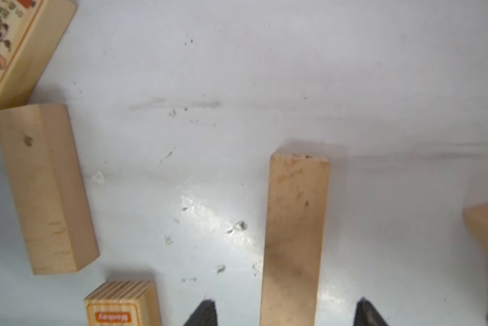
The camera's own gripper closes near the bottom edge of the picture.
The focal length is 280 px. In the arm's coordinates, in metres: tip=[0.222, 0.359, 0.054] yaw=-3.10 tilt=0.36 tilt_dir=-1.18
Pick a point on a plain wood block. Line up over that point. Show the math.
Plain wood block: pixel (33, 128)
Spot straight below the gripper: (289, 274)
Error right in the picture ≈ -0.116 m
Error up in the picture ≈ 0.059 m
Picture right, in the arm's axes = (cos(yaw), sin(yaw)) = (cos(-3.10), sin(-3.10)) = (-0.999, -0.042)
Picture up, in the arm's axes = (-sin(yaw), cos(yaw)) = (0.042, -0.999)
Move = error right * picture right + error up * picture up = -0.116 * (-0.999, -0.042) + 0.059 * (0.042, -0.999) = (0.118, -0.054) m
Target = tip + move = (0.222, 0.359) + (0.118, -0.054) = (0.340, 0.305) m
Distance to move = sqrt(0.118^2 + (-0.054)^2) = 0.130 m
Lined up before the move (within 0.02 m)? 0.130 >= 0.02, so no
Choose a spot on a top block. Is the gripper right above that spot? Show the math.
Top block: pixel (19, 15)
Spot straight below the gripper: (289, 274)
Error right in the picture ≈ -0.115 m
Error up in the picture ≈ 0.103 m
Picture right, in the arm's axes = (cos(yaw), sin(yaw)) = (cos(-3.10), sin(-3.10)) = (-0.999, -0.042)
Picture up, in the arm's axes = (-sin(yaw), cos(yaw)) = (0.042, -0.999)
Move = error right * picture right + error up * picture up = -0.115 * (-0.999, -0.042) + 0.103 * (0.042, -0.999) = (0.119, -0.098) m
Target = tip + move = (0.222, 0.359) + (0.119, -0.098) = (0.341, 0.261) m
Distance to move = sqrt(0.119^2 + (-0.098)^2) = 0.154 m
Lined up (within 0.02 m)? 0.154 >= 0.02, so no
